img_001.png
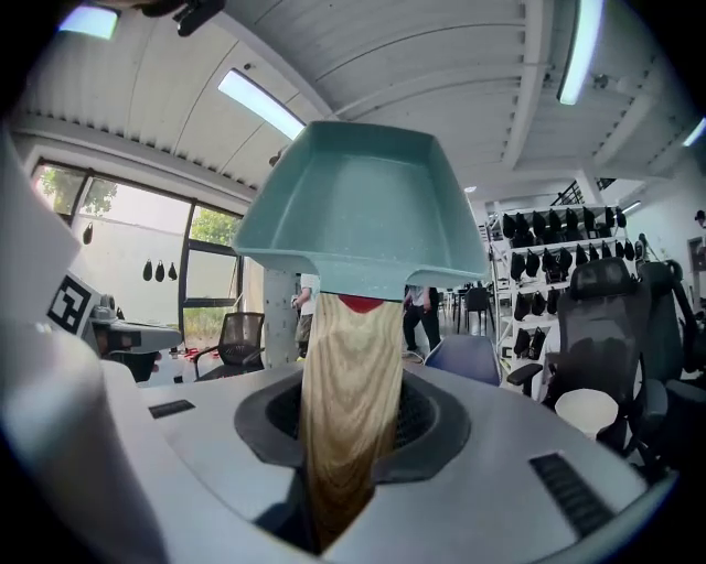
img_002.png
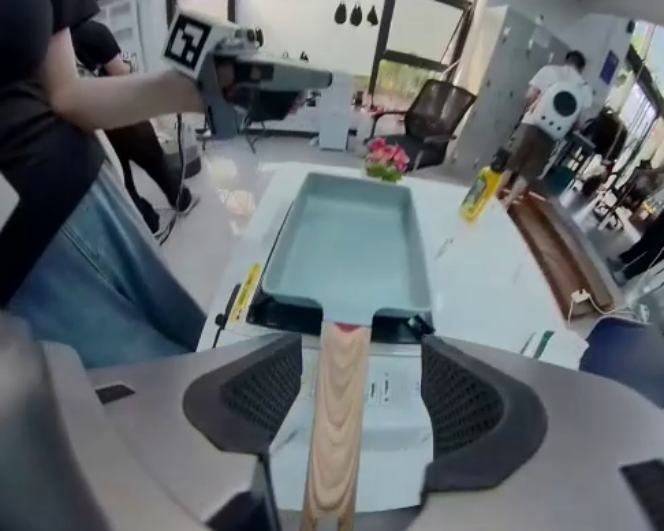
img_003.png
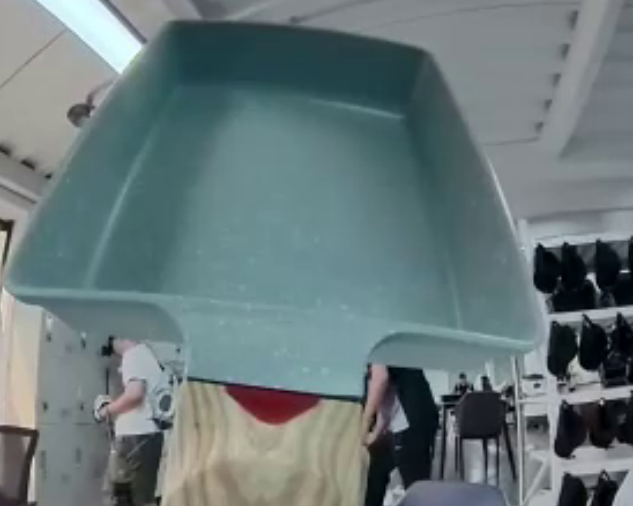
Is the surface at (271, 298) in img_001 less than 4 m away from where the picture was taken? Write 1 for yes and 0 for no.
1
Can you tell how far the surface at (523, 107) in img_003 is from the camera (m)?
2.3 m.
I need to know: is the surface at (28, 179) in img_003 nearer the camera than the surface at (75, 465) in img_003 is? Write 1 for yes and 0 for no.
0
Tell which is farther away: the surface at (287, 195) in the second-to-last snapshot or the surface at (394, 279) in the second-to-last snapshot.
The surface at (287, 195) in the second-to-last snapshot.
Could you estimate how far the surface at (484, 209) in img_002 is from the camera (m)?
0.5 m.
